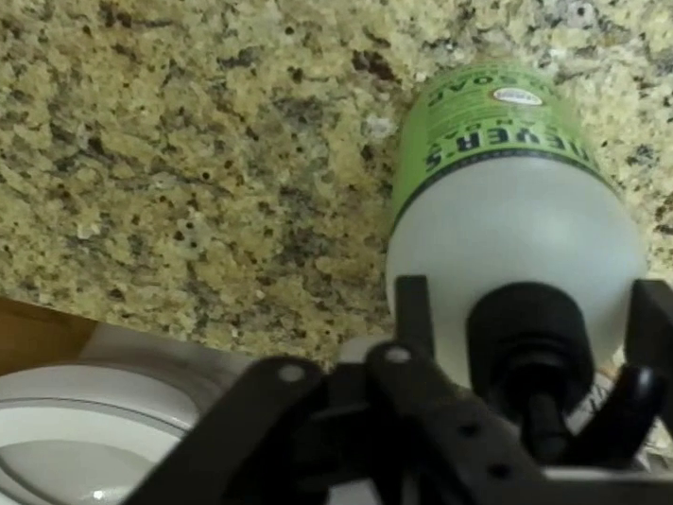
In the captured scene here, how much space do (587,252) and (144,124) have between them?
197 mm

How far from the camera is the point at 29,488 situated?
1168 millimetres

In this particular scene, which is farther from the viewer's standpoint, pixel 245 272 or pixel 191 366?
pixel 191 366

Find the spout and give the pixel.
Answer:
(631,405)

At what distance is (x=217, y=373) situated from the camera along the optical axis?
1.233 metres

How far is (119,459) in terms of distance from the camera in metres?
1.132

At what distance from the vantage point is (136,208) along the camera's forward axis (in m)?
0.310

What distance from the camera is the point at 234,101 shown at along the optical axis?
0.914 feet

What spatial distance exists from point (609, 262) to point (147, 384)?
0.939m

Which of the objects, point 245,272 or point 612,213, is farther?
point 245,272

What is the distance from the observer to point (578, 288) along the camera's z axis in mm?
154

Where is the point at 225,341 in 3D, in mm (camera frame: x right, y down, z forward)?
(-53, 43, 343)

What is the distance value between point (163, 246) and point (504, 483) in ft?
0.840

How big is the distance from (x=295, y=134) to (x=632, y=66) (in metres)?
0.133

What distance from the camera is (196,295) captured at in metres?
0.330

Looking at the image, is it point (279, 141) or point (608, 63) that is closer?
point (608, 63)

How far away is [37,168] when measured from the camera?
0.307 meters

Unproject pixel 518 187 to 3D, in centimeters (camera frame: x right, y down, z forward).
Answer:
(4.4, -1.6, 16.2)
